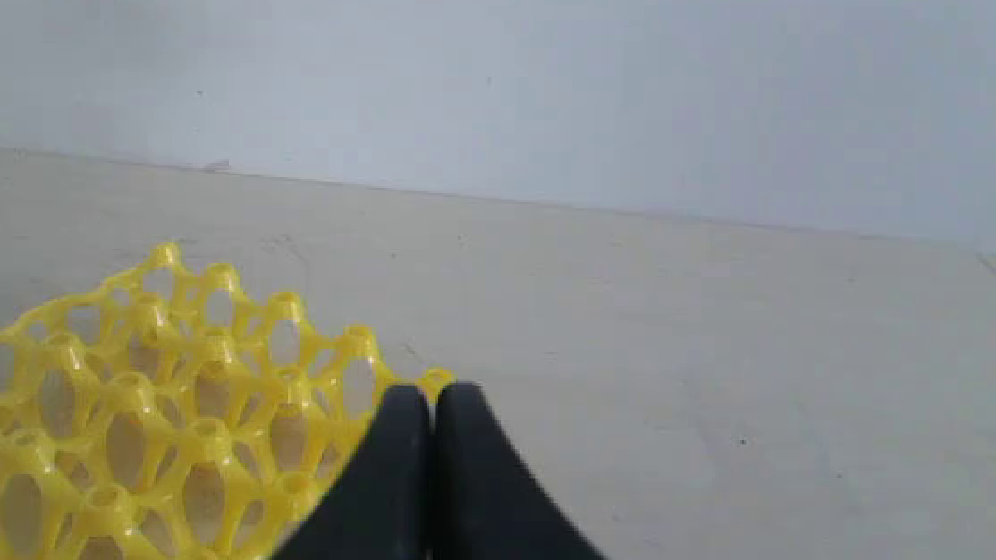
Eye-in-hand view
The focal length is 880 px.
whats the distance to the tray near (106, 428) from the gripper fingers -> 31.6cm
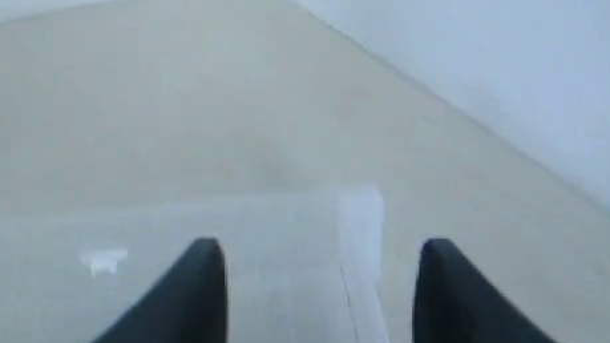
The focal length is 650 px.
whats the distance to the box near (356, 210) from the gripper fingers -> 31.9cm
